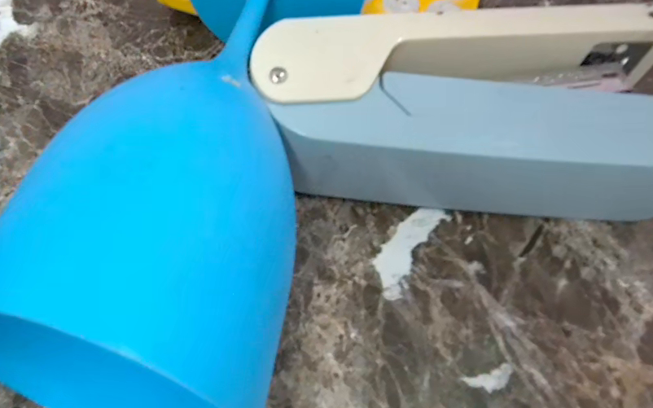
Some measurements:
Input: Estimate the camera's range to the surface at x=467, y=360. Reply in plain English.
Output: Looks like 19.1cm.
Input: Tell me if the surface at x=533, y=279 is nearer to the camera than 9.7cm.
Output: No.
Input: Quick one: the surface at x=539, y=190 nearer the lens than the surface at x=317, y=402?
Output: No.
